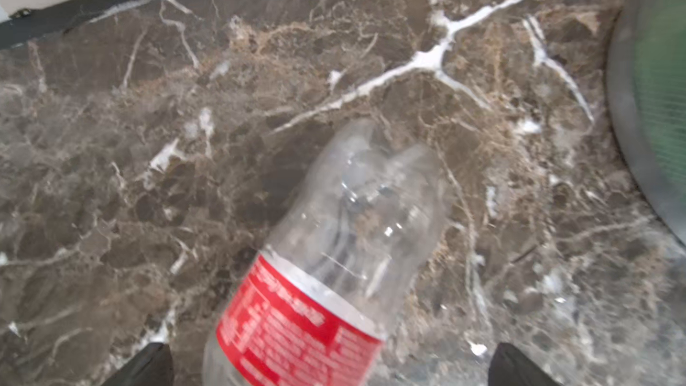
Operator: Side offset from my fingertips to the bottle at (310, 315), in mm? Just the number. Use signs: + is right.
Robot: -6
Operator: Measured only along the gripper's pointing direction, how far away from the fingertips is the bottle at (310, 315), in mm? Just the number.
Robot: 14
